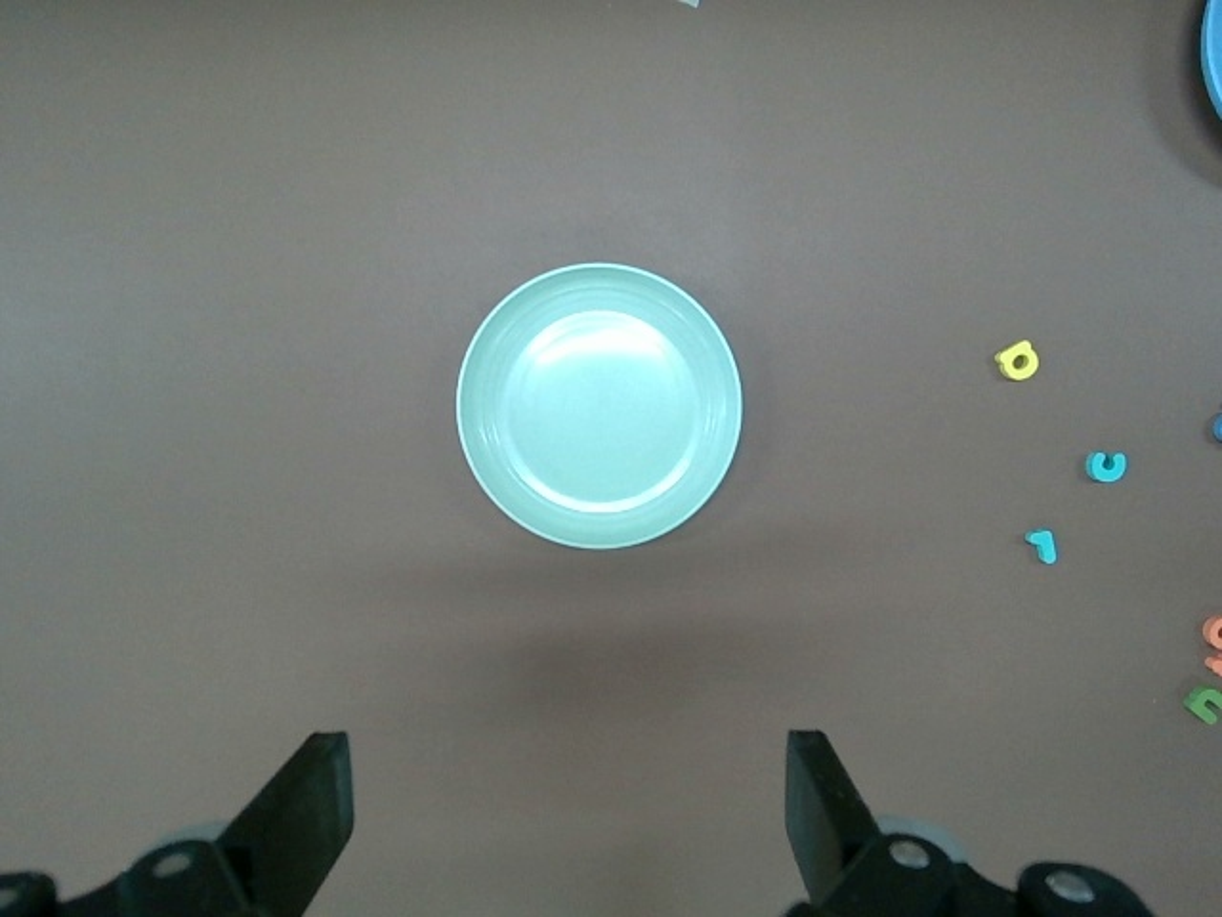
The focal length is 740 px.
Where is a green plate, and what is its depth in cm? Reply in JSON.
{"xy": [596, 404], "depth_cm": 53.0}
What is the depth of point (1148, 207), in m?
0.520
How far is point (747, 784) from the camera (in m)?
0.564
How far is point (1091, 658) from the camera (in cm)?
55.3
